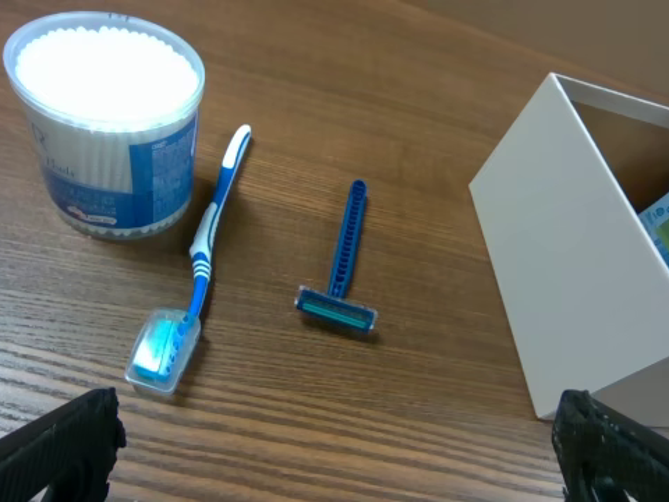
In the real scene, the spot at pixel (442, 308) and the spot at pixel (206, 115) are separated by 20.9 cm, point to point.
Looking at the spot at pixel (206, 115) and the spot at pixel (14, 405), the one further back is the spot at pixel (206, 115).
In this image, the depth of the spot at pixel (4, 253) is roughly 21.7 cm.
Judging by eye, the spot at pixel (167, 473) is 18.3 cm from the camera.
The depth of the spot at pixel (579, 287) is 22.3 cm.
Along the camera's viewing axis, the spot at pixel (442, 308) is 27.6 cm out.
From the spot at pixel (250, 179) to the spot at pixel (579, 287) it is 20.1 cm.
